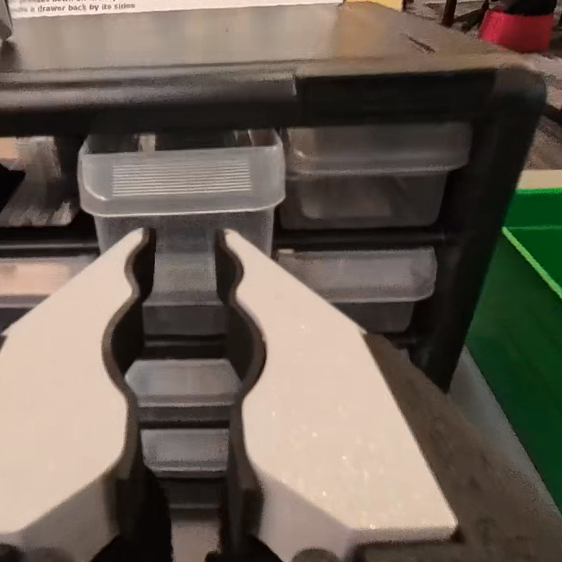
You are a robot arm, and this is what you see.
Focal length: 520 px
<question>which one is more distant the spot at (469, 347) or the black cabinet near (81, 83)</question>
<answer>The spot at (469, 347).</answer>
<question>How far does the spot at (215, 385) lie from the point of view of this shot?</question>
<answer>Approx. 20.4 cm.</answer>
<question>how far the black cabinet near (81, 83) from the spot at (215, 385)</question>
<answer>Approx. 12.1 cm.</answer>
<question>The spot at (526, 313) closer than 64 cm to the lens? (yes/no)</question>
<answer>Yes.</answer>
